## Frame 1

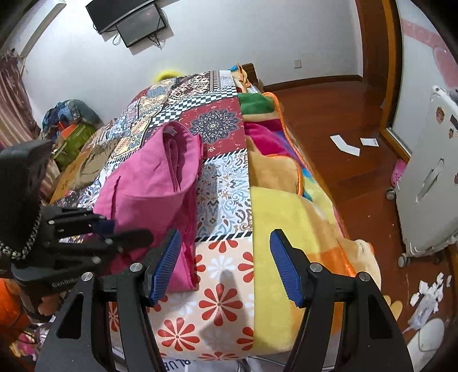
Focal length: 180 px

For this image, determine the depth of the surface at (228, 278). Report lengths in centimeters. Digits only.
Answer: 15.5
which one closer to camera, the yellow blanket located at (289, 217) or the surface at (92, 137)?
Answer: yellow blanket located at (289, 217)
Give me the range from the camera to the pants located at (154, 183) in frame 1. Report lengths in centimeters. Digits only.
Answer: 19.6
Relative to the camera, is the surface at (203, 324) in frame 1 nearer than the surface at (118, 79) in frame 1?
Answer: yes
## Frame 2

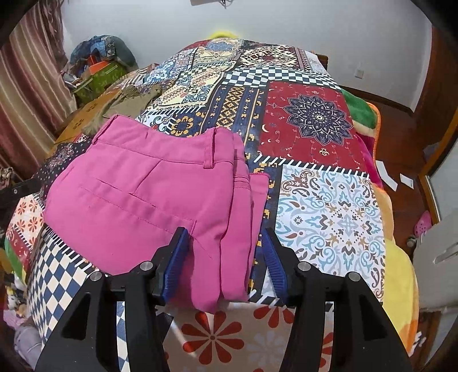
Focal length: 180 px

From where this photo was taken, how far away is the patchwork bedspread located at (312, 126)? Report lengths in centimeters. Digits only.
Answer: 22.9
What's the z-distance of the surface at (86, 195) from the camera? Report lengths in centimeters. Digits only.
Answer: 13.2
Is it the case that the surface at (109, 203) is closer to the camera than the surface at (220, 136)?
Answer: yes
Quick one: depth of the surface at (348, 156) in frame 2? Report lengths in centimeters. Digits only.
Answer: 19.5
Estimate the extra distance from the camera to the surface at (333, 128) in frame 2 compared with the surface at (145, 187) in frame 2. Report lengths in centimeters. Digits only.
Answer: 8.2
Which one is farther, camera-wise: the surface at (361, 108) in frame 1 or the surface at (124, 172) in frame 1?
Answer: surface at (361, 108) in frame 1
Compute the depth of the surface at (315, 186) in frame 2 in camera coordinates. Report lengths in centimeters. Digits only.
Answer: 17.6
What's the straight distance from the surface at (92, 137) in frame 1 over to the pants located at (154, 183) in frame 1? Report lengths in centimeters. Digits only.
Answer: 133.4
